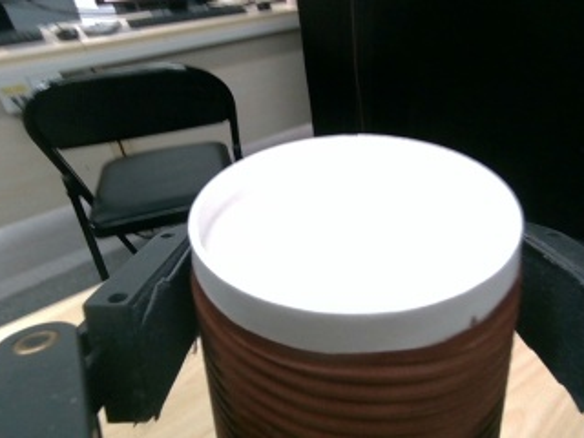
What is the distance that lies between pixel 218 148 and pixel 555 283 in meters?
1.25

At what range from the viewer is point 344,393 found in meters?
0.06

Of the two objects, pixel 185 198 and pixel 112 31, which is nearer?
pixel 185 198

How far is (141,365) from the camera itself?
0.07 m

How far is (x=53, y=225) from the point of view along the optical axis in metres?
1.43

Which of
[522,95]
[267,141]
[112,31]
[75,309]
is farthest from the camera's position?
[267,141]

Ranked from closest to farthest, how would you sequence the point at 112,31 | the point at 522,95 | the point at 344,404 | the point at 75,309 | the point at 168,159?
the point at 344,404 < the point at 75,309 < the point at 522,95 < the point at 168,159 < the point at 112,31

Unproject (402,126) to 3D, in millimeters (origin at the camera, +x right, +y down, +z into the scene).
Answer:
(409, -340, 1439)

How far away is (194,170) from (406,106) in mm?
770

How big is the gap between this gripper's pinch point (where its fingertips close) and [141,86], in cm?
84.0

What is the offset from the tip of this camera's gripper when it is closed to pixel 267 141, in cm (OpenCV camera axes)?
(-12.3, -35.1, 165.7)

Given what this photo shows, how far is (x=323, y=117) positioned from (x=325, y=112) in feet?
0.07

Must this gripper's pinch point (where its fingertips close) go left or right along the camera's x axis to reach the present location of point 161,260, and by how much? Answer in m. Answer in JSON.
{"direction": "left", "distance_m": 0.043}

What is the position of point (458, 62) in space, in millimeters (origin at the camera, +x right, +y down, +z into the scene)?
(502, -469, 1157)

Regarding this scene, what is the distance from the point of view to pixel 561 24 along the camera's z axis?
897mm

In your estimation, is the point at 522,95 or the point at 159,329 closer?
the point at 159,329

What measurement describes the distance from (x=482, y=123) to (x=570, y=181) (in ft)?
0.97

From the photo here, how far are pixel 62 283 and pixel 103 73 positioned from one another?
33.98 inches

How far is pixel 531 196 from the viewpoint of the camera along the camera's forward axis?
1.13 meters

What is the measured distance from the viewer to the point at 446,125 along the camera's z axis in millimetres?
1281

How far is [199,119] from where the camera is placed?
95.0cm

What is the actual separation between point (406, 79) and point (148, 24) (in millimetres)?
942

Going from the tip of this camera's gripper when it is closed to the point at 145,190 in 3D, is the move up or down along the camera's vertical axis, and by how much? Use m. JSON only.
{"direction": "up", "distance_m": 0.084}

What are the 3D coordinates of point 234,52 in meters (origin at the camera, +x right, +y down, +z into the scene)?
(-0.215, -0.631, 1.511)

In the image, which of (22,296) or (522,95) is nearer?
(522,95)

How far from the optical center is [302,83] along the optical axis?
1.73 m

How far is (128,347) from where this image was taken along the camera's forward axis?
68 millimetres
